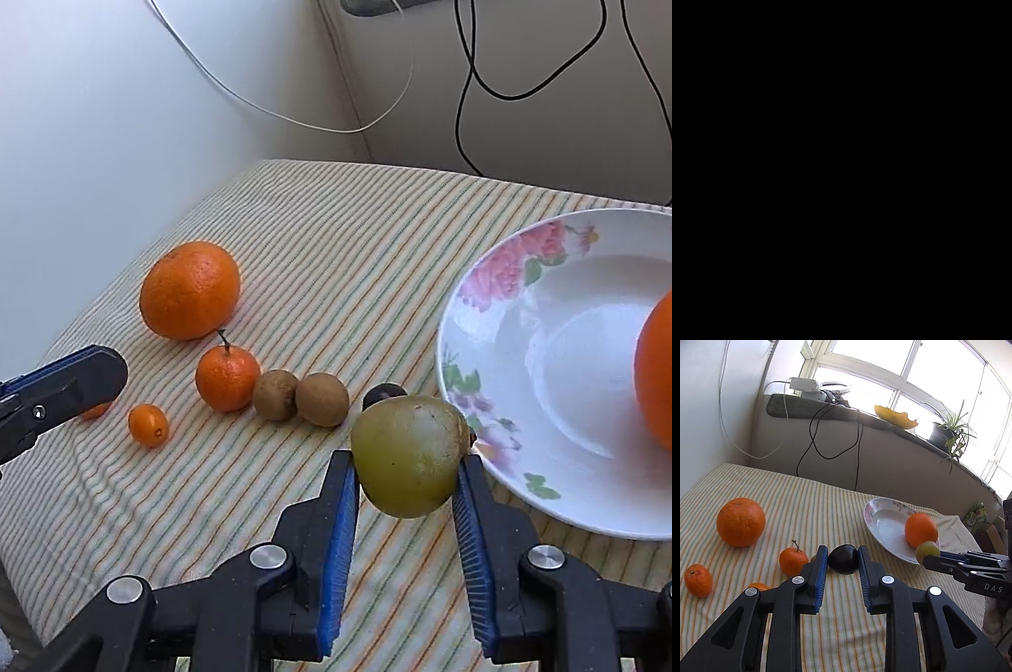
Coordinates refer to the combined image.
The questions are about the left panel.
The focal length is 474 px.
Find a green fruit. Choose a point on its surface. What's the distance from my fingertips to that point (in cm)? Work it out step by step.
Where the fingertips would meet: at (403, 478), depth ≈ 12.9 cm
Green fruit: at (409, 455), depth ≈ 10.5 cm
Forward = object depth - fingertip depth = 10.5 - 12.9 = -2.4 cm
Right of the fingertips ≈ 0.1 cm
Down from the fingertips ≈ -1.2 cm
Straight-line distance = sqrt(forward^2 + right^2 + down^2) = sqrt((-2.4)^2 + 0.1^2 + (-1.2)^2) = 2.7 cm
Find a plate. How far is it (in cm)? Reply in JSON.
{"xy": [561, 510], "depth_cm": 14.2}
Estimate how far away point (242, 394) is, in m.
0.239
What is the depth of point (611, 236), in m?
0.230
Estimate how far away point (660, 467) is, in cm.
15.9
